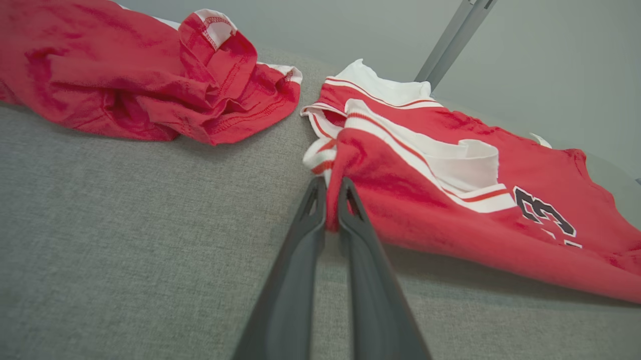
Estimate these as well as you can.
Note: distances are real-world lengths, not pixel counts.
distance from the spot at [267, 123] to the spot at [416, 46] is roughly 542 mm
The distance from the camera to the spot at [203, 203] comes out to 157 mm.
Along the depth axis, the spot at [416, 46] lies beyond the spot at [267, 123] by 387 mm.
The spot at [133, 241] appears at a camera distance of 133 mm.
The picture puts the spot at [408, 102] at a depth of 310 mm.
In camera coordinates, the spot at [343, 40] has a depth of 587 mm.
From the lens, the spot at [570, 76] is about 615 mm away.
